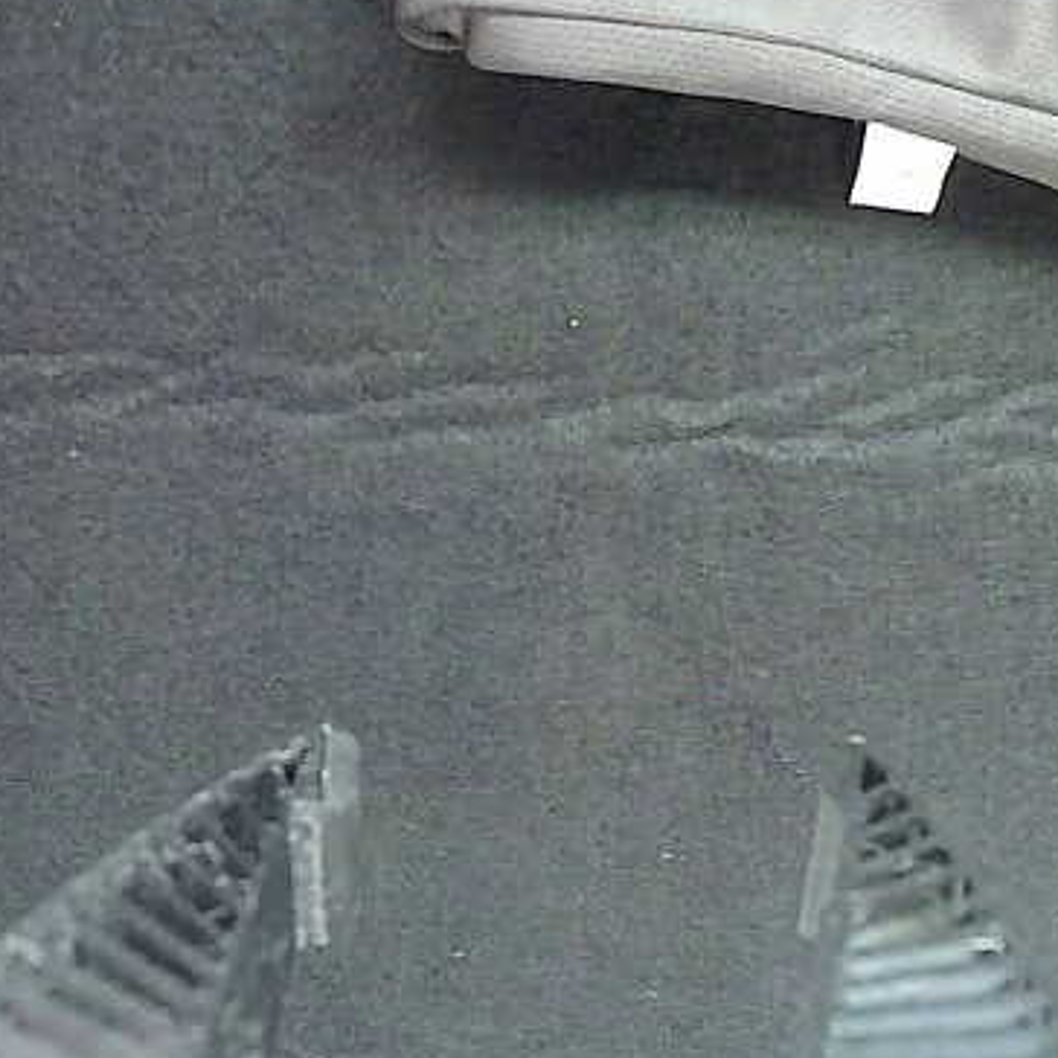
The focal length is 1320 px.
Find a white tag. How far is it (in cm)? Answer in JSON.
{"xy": [902, 164], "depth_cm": 22.0}
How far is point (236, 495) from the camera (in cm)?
22.4
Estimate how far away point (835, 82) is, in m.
0.186
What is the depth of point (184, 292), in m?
0.219
